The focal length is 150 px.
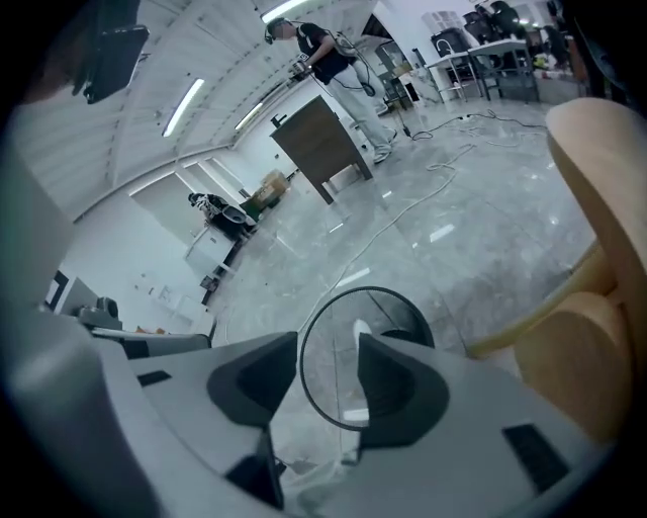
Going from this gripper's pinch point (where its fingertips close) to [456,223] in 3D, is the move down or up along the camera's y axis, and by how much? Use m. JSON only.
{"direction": "up", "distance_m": 0.198}

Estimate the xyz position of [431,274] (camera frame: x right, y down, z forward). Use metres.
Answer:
(0.347, 0.049, 0.456)

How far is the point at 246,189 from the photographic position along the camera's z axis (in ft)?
14.728

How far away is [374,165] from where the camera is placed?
1.295 m

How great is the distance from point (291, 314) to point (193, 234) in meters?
3.015

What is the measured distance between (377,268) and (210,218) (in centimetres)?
305.8

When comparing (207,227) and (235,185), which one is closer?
(207,227)

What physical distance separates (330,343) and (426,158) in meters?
1.296

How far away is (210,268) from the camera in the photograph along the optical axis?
2383 millimetres

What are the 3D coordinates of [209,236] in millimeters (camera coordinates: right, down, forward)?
(-2146, -433, 2379)

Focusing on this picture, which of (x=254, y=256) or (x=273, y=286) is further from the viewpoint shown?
(x=254, y=256)

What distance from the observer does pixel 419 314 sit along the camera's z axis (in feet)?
0.632

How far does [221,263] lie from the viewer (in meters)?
2.414

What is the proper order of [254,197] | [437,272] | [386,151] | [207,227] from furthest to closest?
[254,197], [207,227], [386,151], [437,272]

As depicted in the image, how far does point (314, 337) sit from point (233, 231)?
2.877m

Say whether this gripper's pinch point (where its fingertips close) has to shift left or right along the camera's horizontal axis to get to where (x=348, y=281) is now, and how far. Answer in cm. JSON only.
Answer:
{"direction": "right", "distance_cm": 9.9}

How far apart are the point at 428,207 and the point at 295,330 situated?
847 mm

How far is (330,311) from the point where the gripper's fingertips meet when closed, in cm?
22.6

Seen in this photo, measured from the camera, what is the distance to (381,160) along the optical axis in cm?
125.4

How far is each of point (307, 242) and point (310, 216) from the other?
0.425 m

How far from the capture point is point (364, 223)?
2.789 ft

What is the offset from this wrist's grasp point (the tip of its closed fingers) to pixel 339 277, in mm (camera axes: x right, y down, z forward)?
(62, 31, 607)

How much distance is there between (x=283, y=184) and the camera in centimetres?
334.0

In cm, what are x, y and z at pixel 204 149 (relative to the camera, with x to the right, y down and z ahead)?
(-371.2, -335.3, 328.1)

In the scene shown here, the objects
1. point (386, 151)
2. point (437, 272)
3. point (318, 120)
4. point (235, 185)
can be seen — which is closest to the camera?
point (437, 272)

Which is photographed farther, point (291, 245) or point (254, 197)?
point (254, 197)

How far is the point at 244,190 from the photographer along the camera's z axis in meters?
4.328
